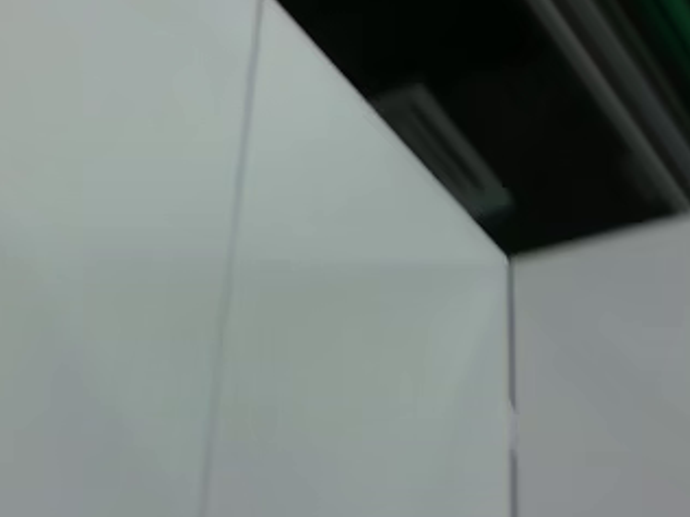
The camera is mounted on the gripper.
[request] In terms of distance to the camera, which is greater: the surface at 608,454 or the surface at 394,40?
[reply] The surface at 394,40.
[request] In terms of distance to the camera, which is greater: the surface at 442,238 or the surface at 234,3?
[reply] The surface at 442,238.
[request] In terms of distance to the camera, which is greater: the surface at 466,99 or the surface at 658,393?
[reply] The surface at 466,99.
[request] Depth to the surface at 520,308, please.
[reply] 122.2 cm.
[request] Measure the straight-line distance from the surface at 608,454 to the surface at 520,308.
[reply] 17.4 cm.
[request] So how far is the surface at 466,99 from the surface at 394,40?
[reply] 29.9 cm.
